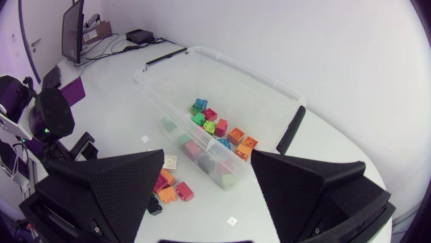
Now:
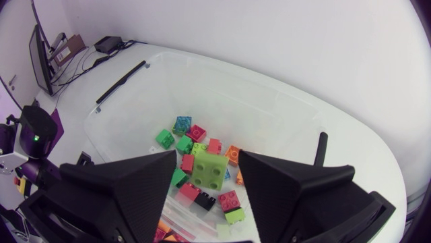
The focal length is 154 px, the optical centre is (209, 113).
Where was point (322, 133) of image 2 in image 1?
[300, 108]
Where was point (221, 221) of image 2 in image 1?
[218, 185]
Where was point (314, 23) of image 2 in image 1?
[316, 49]
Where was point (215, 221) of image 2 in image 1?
[210, 185]
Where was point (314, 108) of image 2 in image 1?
[297, 96]
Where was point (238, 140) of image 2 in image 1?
[241, 125]
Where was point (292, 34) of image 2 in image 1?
[297, 56]
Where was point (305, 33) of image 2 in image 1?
[308, 56]
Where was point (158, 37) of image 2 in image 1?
[187, 40]
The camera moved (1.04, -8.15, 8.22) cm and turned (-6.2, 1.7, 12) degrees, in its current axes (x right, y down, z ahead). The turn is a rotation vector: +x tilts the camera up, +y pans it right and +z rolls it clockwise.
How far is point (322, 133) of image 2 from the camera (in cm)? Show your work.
Match in image 1: (300, 108)
Lens distortion: too large to triangulate
Depth by eye ≈ 12.9 cm
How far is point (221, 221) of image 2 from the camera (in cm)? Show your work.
Match in image 1: (218, 185)
Lens distortion: too large to triangulate
Depth by eye ≈ 23.1 cm
